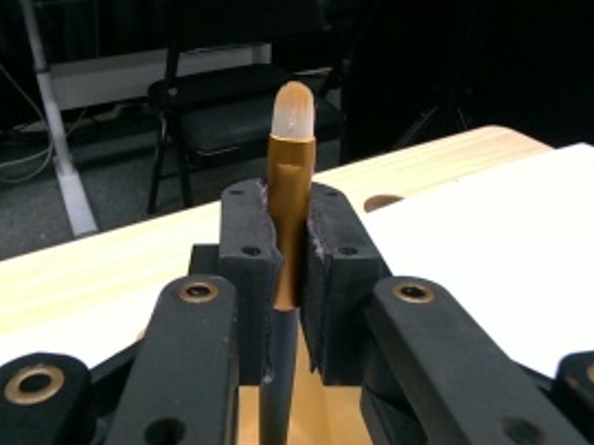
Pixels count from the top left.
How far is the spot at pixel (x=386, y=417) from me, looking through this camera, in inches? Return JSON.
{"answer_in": 2.9}

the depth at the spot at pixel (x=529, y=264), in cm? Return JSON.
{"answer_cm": 36.9}

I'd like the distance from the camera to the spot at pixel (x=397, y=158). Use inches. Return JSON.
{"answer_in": 20.8}

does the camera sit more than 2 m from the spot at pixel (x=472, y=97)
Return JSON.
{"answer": false}

